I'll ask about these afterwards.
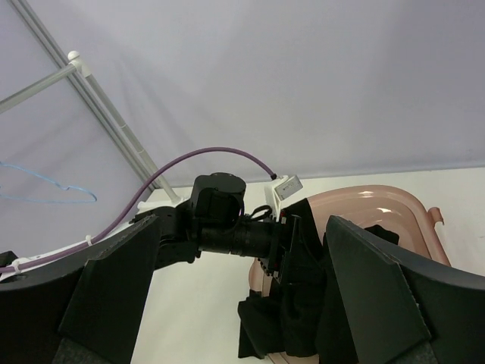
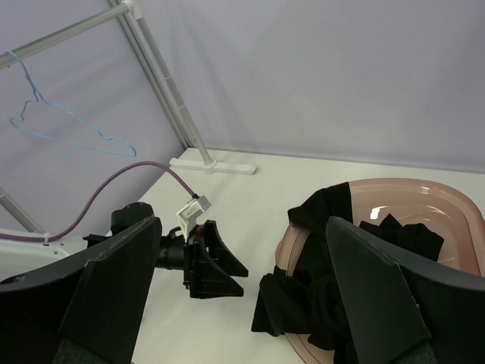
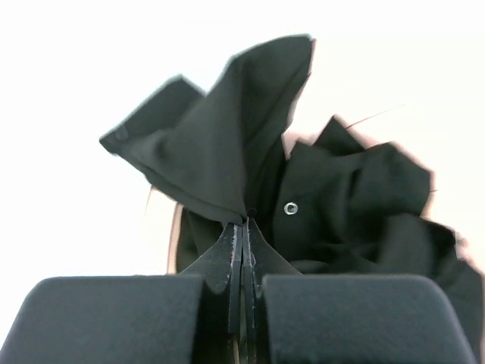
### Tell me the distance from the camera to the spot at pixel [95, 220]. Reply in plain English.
I'd say 11.9in.

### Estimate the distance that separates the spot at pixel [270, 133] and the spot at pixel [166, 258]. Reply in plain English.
Close to 6.7in.

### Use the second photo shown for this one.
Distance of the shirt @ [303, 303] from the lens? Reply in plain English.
That's 19.5in.

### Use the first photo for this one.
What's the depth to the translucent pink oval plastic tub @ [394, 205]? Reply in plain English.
Close to 25.1in.

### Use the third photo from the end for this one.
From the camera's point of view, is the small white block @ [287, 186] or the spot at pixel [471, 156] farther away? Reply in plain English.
the spot at pixel [471, 156]

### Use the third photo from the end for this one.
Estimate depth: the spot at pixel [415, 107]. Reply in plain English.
It's about 27.6in away.

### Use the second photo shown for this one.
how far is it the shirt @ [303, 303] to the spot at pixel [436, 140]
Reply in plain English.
Roughly 21.2in.

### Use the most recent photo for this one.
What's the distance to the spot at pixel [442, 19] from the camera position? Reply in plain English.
12.7in.

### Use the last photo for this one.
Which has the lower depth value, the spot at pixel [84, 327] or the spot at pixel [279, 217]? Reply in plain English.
It's the spot at pixel [84, 327].

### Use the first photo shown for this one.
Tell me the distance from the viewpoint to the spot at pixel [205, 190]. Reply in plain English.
About 15.2in.

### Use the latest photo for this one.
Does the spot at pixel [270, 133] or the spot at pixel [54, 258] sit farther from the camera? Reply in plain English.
Looks like the spot at pixel [54, 258].

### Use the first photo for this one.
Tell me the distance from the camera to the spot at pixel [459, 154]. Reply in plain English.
The spot at pixel [459, 154] sits about 29.4in away.

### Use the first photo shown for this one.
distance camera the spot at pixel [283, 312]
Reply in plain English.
It's about 20.0in away.

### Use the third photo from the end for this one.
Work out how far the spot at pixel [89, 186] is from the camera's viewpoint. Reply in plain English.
39.8in or so.

